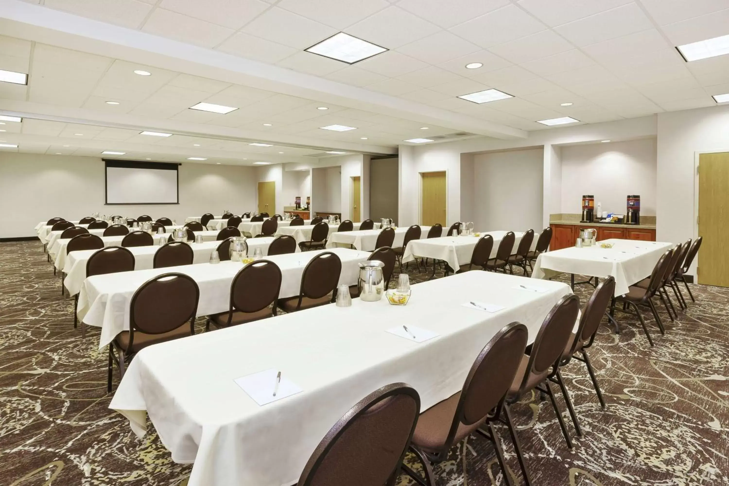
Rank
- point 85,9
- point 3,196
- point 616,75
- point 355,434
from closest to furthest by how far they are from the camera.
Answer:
1. point 355,434
2. point 85,9
3. point 616,75
4. point 3,196

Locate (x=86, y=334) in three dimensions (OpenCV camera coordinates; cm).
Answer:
(-286, 94, 439)

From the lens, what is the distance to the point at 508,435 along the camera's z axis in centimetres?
253

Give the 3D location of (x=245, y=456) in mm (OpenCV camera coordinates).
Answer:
(-365, 655, 1311)

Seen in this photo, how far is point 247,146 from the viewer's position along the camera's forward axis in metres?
12.6

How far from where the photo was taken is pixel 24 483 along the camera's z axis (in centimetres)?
210

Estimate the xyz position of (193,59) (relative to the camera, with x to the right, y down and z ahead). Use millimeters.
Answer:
(-1744, -1876, 4359)

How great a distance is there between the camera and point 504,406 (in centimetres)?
197

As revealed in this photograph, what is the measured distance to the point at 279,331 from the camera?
83.6 inches

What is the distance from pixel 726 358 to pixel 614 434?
2.04 meters

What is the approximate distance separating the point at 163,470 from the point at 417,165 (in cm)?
1090

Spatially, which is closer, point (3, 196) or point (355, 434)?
point (355, 434)

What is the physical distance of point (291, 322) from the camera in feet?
7.45

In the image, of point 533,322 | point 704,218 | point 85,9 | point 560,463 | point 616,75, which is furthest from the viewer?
point 704,218

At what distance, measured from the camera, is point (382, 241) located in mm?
7324

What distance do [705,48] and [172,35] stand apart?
543cm

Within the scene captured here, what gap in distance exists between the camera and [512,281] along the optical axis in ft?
10.9

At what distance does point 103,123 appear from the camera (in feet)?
25.7

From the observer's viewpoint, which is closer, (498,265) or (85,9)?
(85,9)

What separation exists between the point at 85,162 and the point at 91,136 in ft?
19.5

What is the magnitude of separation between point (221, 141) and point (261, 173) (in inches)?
315

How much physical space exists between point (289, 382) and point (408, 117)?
6326 mm

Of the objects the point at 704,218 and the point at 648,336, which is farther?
the point at 704,218
